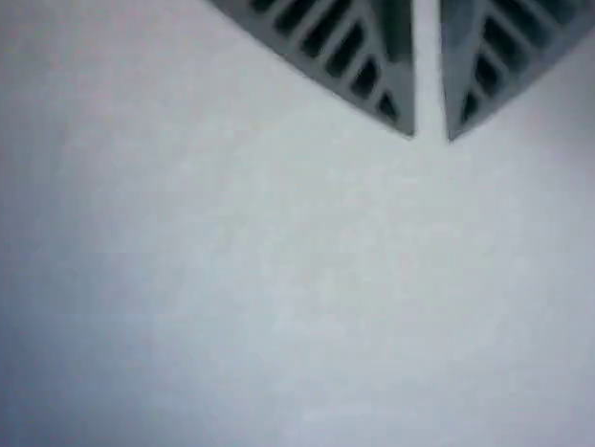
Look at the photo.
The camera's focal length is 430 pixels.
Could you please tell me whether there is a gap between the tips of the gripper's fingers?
Yes, there is a narrow gap between the two fingertips.
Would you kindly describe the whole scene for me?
The view is mostly a plain, pale surface that looks whitish-grey and slightly blurry, with darker shading towards some edges. Two grey, pointed gripper fingers with slanted slots come in from the top, right of centre, with a narrow gap between their tips. Nothing else stands out on the surface.
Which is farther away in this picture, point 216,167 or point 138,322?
point 216,167
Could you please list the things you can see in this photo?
I can see two grey, slotted gripper fingers and a plain, pale surface.
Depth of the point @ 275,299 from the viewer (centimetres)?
17.7 cm
